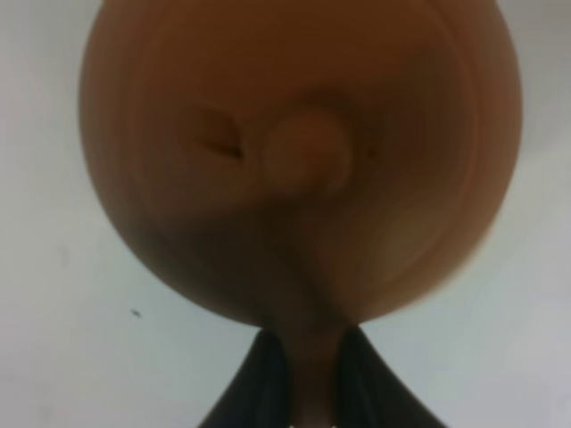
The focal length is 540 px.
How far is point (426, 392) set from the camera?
9.32 inches

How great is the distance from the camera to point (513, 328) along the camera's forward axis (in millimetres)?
227

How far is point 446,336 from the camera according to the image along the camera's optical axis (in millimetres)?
228

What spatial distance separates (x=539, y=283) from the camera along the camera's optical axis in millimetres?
221

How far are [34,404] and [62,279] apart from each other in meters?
0.060

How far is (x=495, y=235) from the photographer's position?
0.700 feet

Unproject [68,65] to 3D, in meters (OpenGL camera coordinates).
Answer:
(-0.074, 0.052, -0.188)

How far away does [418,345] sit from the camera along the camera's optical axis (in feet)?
0.750

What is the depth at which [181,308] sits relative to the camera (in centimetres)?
21.5

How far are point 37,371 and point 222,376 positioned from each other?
0.076m

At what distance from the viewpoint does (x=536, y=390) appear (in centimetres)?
23.7

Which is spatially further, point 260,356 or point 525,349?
point 525,349

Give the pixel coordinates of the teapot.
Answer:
(300,160)

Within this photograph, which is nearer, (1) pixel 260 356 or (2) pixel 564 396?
(1) pixel 260 356

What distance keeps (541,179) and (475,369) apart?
0.280ft

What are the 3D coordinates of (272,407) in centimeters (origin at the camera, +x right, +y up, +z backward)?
(-0.2, -3.0, -8.7)

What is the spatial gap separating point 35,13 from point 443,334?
0.197m
